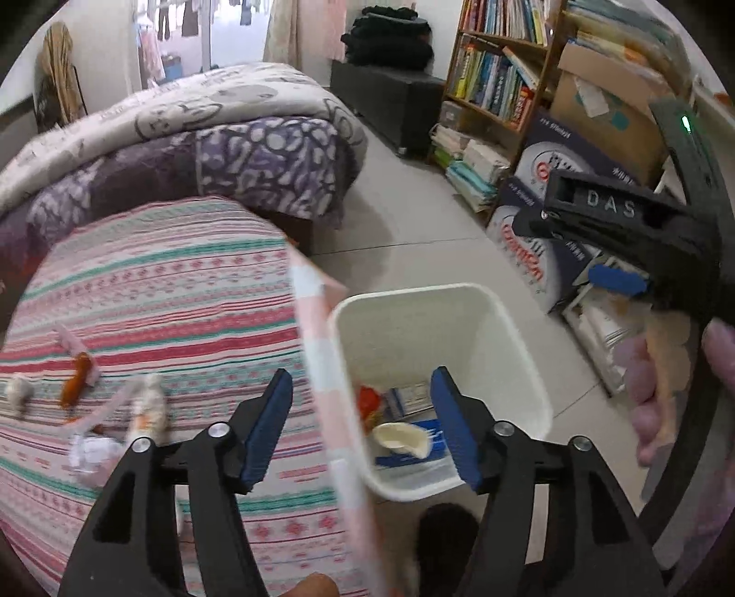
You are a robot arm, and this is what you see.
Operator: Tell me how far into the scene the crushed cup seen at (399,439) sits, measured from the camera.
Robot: 39.4 cm, roughly.
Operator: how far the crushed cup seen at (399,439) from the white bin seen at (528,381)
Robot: Around 21.0 cm, point to point.
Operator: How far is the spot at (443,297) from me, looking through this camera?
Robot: It's 35.4 cm away.
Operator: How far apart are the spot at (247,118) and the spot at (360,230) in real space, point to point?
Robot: Close to 46.4 cm.
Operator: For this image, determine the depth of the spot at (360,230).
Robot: Roughly 82.0 cm from the viewpoint.
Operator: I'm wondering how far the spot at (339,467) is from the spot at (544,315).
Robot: That's roughly 74.7 cm.
